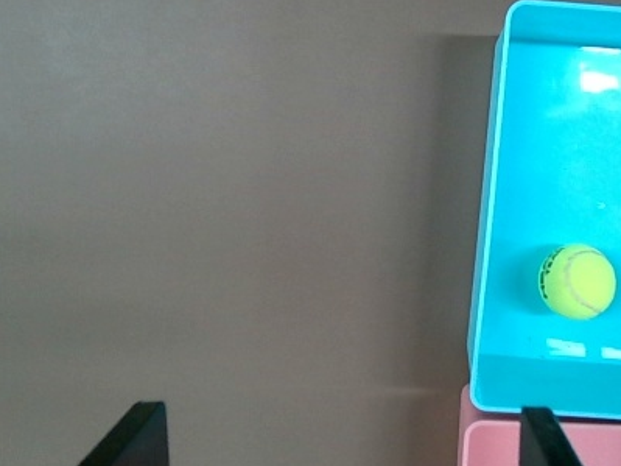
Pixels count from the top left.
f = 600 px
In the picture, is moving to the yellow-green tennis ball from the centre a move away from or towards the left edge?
away from
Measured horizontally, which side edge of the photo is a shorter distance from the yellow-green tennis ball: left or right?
right
